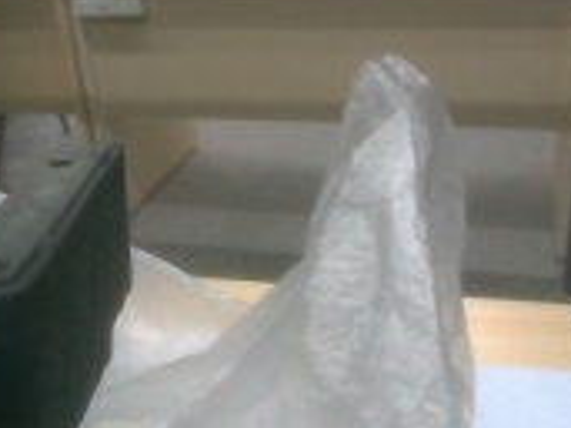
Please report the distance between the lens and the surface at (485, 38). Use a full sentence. The distance from the camera to the surface at (485, 38) comes out to 1.55 m.
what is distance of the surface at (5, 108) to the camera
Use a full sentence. The distance between the lens and the surface at (5, 108) is 1.92 m.
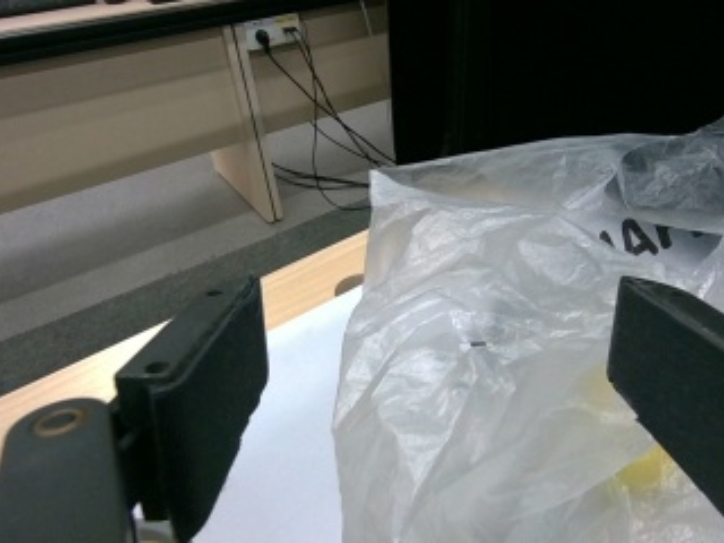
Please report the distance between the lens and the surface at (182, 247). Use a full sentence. The distance from the camera to the surface at (182, 247) comes out to 1.81 m.
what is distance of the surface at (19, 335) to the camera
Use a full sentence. The distance between the lens and the surface at (19, 335) is 1.50 m.
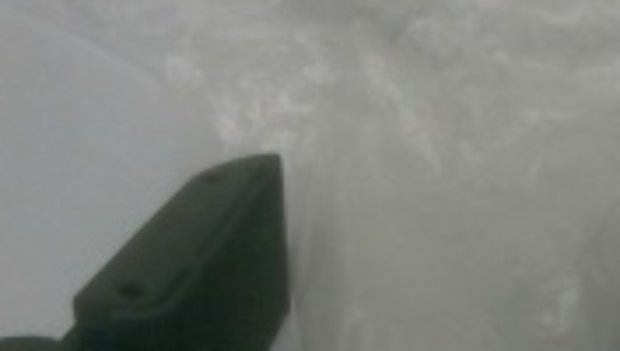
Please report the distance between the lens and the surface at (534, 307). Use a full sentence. The distance from the camera to the surface at (534, 307) comes out to 0.11 m.
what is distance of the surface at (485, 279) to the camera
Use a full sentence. The distance between the lens and the surface at (485, 279) is 0.11 m.
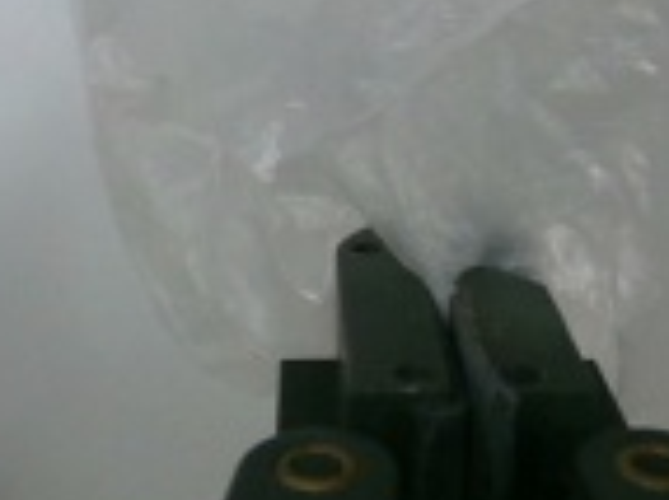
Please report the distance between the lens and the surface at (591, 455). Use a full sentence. The distance from the camera to the surface at (591, 455) comes out to 0.07 m.
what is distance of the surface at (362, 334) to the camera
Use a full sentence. The distance between the lens and the surface at (362, 334) is 0.10 m.
